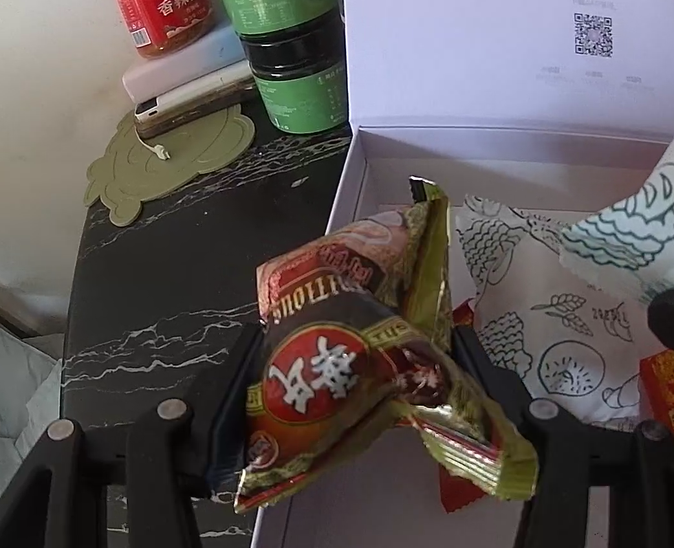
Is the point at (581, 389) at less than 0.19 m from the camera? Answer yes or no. yes
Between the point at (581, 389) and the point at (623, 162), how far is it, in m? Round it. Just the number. 0.12
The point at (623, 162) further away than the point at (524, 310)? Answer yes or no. yes
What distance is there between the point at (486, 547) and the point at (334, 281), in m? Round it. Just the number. 0.13
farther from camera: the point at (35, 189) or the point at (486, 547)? point at (35, 189)
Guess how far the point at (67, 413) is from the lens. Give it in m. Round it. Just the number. 0.20
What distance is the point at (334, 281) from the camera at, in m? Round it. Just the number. 0.09
